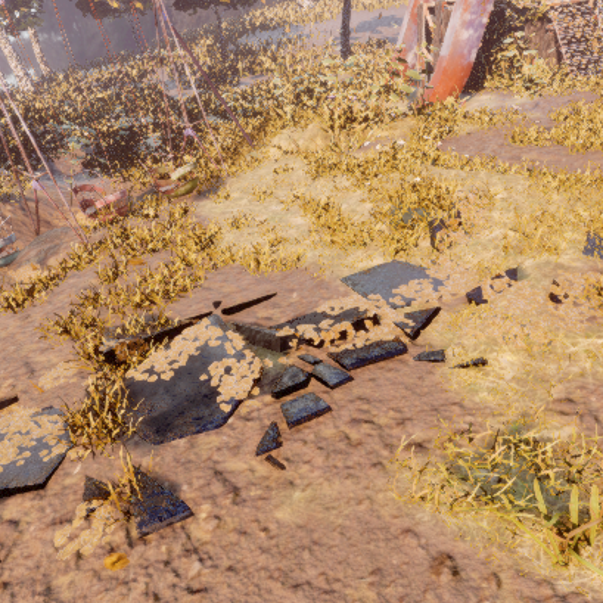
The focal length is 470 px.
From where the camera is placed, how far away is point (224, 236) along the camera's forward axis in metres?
12.4

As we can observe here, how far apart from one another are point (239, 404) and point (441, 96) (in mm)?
19657

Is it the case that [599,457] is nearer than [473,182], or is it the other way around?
[599,457]

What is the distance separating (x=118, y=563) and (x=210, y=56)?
4870 cm

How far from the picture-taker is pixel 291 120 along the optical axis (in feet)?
66.0

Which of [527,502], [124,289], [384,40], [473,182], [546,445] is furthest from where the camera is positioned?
[384,40]

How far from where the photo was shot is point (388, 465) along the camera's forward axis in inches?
222

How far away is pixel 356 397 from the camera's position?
22.1 ft

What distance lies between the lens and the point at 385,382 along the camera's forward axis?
22.7 ft

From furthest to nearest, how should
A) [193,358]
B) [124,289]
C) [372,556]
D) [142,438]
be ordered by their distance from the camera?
[124,289]
[193,358]
[142,438]
[372,556]

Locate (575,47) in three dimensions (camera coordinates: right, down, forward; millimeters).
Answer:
(12513, -11509, 22547)

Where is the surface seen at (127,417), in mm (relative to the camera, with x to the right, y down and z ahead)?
(-2575, 1736, 6831)

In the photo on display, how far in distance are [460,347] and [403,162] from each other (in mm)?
8512

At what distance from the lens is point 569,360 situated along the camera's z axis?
21.3 feet

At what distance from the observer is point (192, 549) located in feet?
16.3

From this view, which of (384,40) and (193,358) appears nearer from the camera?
(193,358)

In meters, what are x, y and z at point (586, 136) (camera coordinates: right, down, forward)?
(8.55, -4.92, 14.69)

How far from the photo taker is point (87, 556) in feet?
16.6

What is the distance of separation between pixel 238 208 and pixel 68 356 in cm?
746

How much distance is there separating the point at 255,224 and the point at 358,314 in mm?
5882

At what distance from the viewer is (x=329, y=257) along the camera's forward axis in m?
10.8

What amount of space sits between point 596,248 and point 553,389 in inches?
157

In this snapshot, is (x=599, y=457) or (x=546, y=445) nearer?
(x=599, y=457)
